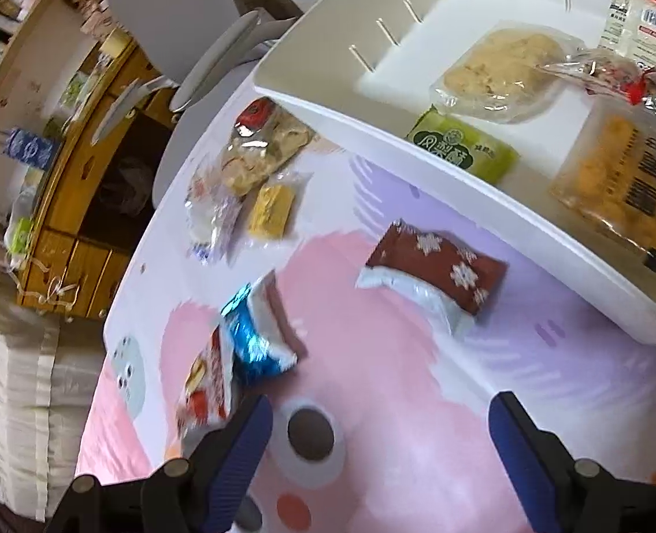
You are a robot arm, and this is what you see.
<question>The point at column 498, row 274 and the point at column 380, row 348: distance?
A: 5 cm B: 9 cm</question>
<answer>B</answer>
<question>I want to know how far the point at column 181, row 43 is from the camera.
A: 69 cm B: 249 cm C: 131 cm</question>
<answer>A</answer>
<question>Is the gap between the camera and the point at column 380, row 348 smaller than 50 cm?
A: Yes B: No</question>
<answer>A</answer>
